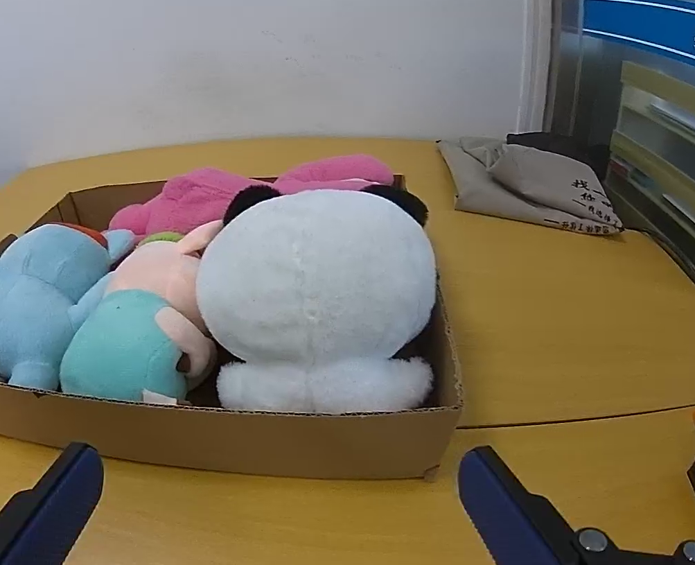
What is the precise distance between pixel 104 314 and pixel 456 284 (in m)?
0.370

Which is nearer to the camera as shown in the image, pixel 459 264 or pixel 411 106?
pixel 459 264

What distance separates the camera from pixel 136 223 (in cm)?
43.9

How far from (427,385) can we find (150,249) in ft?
0.781

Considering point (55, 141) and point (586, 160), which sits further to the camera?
point (55, 141)

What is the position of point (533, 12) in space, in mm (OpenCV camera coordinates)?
(465, -639, 792)

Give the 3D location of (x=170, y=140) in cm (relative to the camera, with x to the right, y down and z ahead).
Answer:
(-42.2, -36.0, 94.4)

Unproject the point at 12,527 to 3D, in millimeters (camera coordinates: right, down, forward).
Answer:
(-63, 47, 53)

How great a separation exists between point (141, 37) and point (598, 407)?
107.4cm

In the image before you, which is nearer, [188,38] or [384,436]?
[384,436]

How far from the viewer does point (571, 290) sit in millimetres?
485

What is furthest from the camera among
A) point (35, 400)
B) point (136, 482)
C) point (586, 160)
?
point (586, 160)

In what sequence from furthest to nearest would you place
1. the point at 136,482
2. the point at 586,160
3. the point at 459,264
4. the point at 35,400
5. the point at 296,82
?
the point at 296,82 > the point at 586,160 > the point at 459,264 > the point at 136,482 > the point at 35,400

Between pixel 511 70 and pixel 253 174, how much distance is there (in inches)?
26.32

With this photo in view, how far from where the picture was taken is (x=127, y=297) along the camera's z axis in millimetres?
269

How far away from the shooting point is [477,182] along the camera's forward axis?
0.667 metres

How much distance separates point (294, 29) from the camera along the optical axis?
82.1cm

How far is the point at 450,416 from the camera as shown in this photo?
0.771 feet

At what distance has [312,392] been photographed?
0.801 feet

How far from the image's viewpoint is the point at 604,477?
0.274m

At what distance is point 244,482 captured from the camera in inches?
10.55

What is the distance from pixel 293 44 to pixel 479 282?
27.05 inches

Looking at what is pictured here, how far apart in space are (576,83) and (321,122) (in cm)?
64.6
